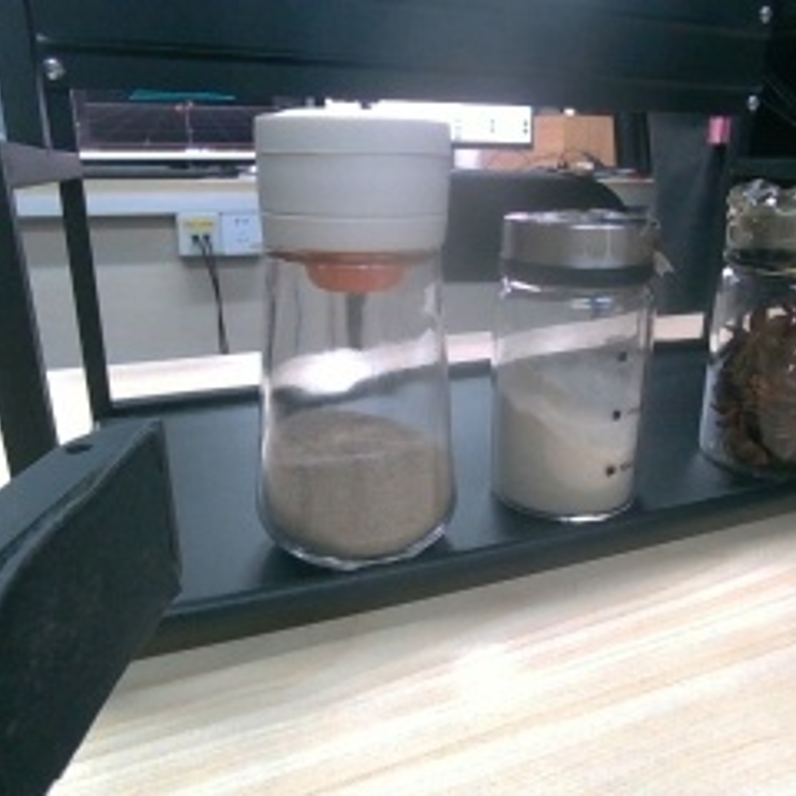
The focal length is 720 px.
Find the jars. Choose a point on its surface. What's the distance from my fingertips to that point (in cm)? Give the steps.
Where the fingertips would meet: pixel (499, 447), depth: about 11.4 cm
Jars: pixel (349, 333), depth: about 22.4 cm
Forward = object depth - fingertip depth = 22.4 - 11.4 = 11.0 cm
Right of the fingertips: about -3.7 cm
Down from the fingertips: about -2.8 cm
Distance = sqrt(forward^2 + right^2 + down^2) = sqrt(11.0^2 + (-3.7)^2 + (-2.8)^2) = 11.9 cm
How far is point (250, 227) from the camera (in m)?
1.72
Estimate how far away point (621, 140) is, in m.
2.44
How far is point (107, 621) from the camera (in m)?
0.08
